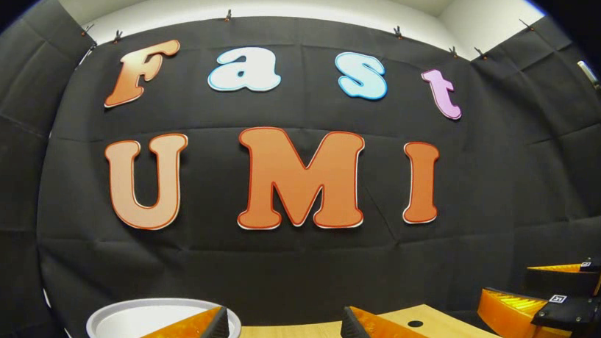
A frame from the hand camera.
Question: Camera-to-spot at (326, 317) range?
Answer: 55.3 centimetres

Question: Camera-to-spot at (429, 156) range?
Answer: 66.8 centimetres

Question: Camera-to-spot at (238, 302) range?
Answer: 51.9 centimetres

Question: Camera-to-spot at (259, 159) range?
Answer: 57.5 centimetres

